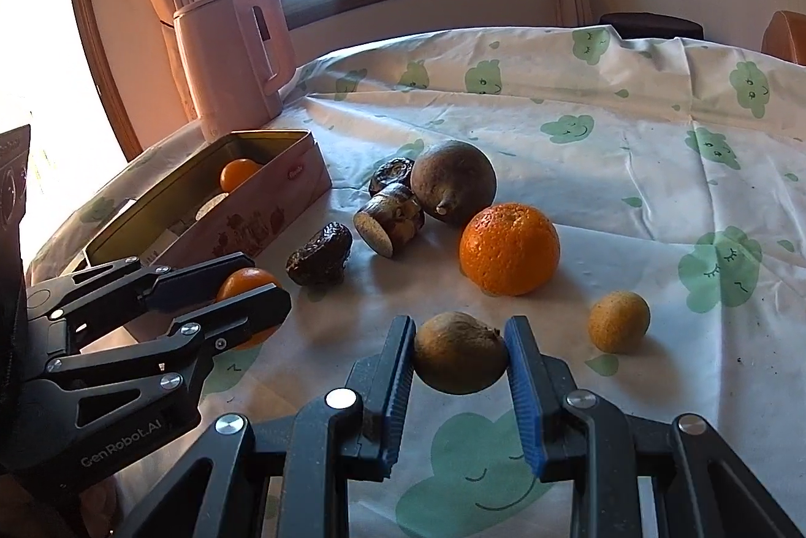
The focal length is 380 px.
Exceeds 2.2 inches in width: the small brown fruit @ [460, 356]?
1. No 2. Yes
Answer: 1. No
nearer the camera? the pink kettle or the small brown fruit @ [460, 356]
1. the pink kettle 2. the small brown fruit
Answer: 2. the small brown fruit
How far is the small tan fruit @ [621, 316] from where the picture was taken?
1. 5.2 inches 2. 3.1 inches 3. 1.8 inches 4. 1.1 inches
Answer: 1. 5.2 inches
